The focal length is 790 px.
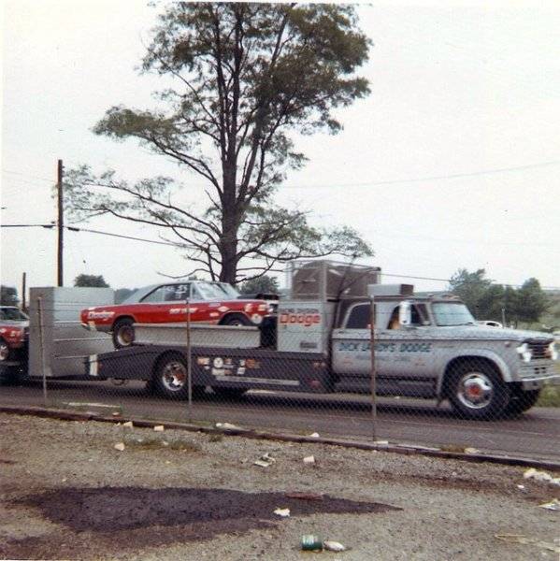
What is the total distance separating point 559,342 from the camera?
13.5m

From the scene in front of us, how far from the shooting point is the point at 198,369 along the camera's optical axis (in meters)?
14.7

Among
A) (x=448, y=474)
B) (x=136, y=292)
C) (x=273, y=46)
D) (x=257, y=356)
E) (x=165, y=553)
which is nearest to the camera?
(x=165, y=553)

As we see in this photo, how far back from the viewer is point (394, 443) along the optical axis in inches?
369

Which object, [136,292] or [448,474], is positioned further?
[136,292]

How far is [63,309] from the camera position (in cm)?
1744

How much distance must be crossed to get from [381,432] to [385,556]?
17.2 ft

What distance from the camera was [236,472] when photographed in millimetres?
8133

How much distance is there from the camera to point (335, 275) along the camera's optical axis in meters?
14.2

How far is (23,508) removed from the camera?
6.70 m

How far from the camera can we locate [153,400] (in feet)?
48.8

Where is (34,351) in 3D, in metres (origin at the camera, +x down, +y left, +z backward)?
(1.55, 5.40, -17.38)

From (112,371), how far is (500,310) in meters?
7.51

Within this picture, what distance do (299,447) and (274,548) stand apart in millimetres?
3589

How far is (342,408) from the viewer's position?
13992 millimetres

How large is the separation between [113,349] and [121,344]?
1.24m

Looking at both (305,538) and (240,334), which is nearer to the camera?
(305,538)

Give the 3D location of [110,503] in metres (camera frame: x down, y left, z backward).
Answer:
(1.92, 1.46, -6.82)

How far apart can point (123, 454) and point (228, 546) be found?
11.3 feet

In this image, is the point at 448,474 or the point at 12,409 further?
the point at 12,409

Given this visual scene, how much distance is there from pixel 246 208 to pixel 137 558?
898 inches

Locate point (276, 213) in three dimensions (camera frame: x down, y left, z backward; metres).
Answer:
(-2.35, 0.13, -27.83)

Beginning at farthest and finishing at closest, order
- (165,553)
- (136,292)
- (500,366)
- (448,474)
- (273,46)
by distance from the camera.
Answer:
(273,46), (136,292), (500,366), (448,474), (165,553)
